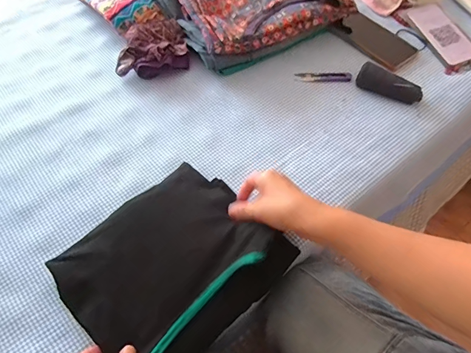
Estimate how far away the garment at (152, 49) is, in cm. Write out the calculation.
Edges: (117, 59), (189, 59)
True span ≈ 13.5 cm
Span in the image = 189 - 117 = 72 px
Focal length ≈ 360 px
Depth = focal length · true span / span in the image = 360 · 13.5 / 72 = 67.5 cm
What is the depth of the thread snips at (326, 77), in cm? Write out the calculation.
Edges: (295, 77), (352, 76)
True span ≈ 10.3 cm
Span in the image = √((352 - 295)² + (77 - 76)²) = 57 px
Depth = focal length · true span / span in the image = 360 · 10.3 / 57 = 65.1 cm
